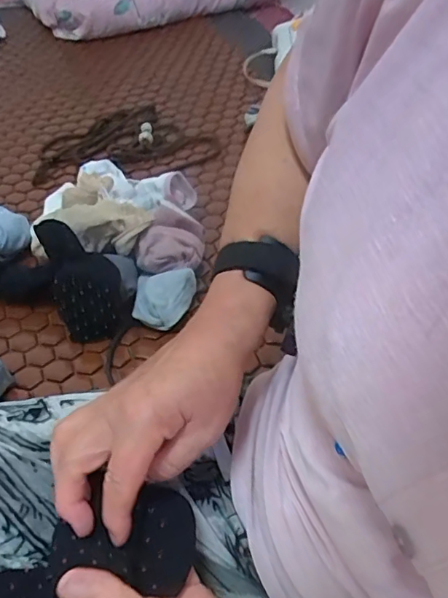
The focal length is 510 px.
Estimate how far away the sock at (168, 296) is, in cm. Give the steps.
Edge pixels: (134, 299), (194, 299)
Actual size ≈ 7.1 cm
Size in pixels = 194 − 134 = 60 px
Depth = focal length × actual size / size in pixels = 510 × 7.1 / 60 = 60.4 cm
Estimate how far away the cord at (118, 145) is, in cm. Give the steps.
Edge pixels: (36, 166), (221, 142)
Actual size ≈ 32.5 cm
Size in pixels = √((221 − 36)² + (166 − 142)²) = 187 px
Depth = focal length × actual size / size in pixels = 510 × 32.5 / 187 = 88.6 cm
